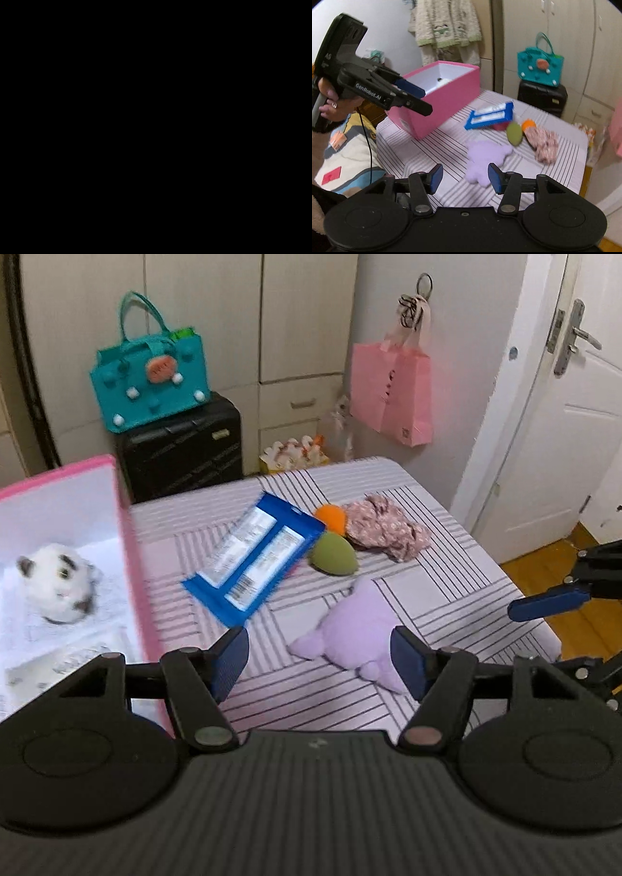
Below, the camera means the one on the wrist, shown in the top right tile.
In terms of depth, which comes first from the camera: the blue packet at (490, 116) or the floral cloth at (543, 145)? The floral cloth
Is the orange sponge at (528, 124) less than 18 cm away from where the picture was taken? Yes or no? No
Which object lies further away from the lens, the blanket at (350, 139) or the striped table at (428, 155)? The blanket
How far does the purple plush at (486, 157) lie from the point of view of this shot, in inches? 12.3 in
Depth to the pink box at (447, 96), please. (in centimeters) 38.4 cm
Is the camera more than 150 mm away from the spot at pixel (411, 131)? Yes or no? Yes
